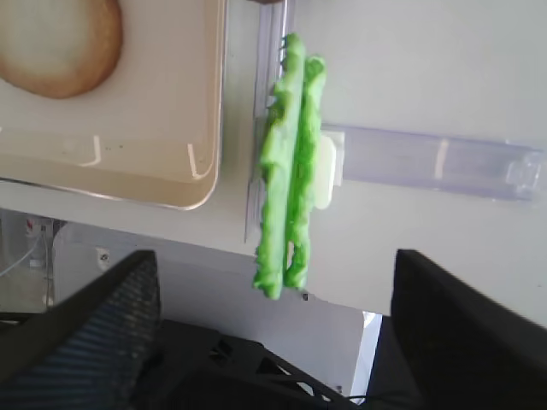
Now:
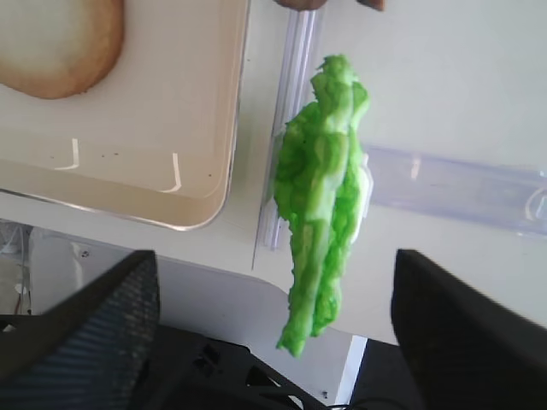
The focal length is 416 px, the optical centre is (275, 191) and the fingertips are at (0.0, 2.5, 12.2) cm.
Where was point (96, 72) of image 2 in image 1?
[99, 71]
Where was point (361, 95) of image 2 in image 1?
[318, 68]
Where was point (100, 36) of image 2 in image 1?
[101, 40]
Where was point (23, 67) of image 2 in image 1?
[36, 72]
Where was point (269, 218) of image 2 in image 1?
[257, 195]
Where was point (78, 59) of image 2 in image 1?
[83, 61]
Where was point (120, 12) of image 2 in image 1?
[117, 19]
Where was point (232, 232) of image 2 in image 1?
[226, 212]
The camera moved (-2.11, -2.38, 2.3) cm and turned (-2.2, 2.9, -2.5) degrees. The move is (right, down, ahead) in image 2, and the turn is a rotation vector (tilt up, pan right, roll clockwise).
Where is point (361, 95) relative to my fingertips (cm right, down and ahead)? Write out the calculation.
Same point in image 1: (318, 68)
Lens distortion: small
Corrected for the turn = (318, 68) rotated by (2.2, -2.9, 2.5) degrees = (303, 53)
Parallax in x = 303 - 361 = -58 px
Pixels from centre = 303 - 275 = 28 px
Depth = (focal length × move right - pixels from centre × move ahead) / parallax = (416 × (-2.11) - 28 × 2.3) / (-58) = (-877.76 - 64.4) / (-58) = -942.16 / (-58) = 16.2 cm
Right of the camera = (x - centre x) × depth / focal length = (361 - 275) × 16.2 / 416 = 3.3 cm
Down from the camera = (y - centre y) × depth / focal length = (95 - 191) × 16.2 / 416 = -3.7 cm
From the fingertips = (right, down, depth) - fingertips = (3.3, -3.7, 16.2) - (0.0, 2.5, 12.2) = (3.3, -6.2, 4.0) cm
Would closing now pinch that exact spot? no
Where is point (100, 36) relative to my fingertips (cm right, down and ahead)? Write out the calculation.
Same point in image 1: (101, 40)
Lens distortion: small
Corrected for the turn = (101, 40) rotated by (2.2, -2.9, 2.5) degrees = (80, 10)
Parallax in y = 10 - 36 = -26 px
Pixels from centre = 10 - 191 = -181 px
Depth = (focal length × move down - pixels from centre × move ahead) / parallax = (416 × (-2.38) - (-181) × 2.3) / (-26) = (-990.08 - (-416.3)) / (-26) = -573.78 / (-26) = 22.1 cm
Right of the camera = (x - centre x) × depth / focal length = (100 - 275) × 22.1 / 416 = -9.3 cm
Down from the camera = (y - centre y) × depth / focal length = (36 - 191) × 22.1 / 416 = -8.2 cm
From the fingertips = (right, down, depth) - fingertips = (-9.3, -8.2, 22.1) - (0.0, 2.5, 12.2) = (-9.3, -10.7, 9.9) cm
Would closing now pinch that exact spot? no
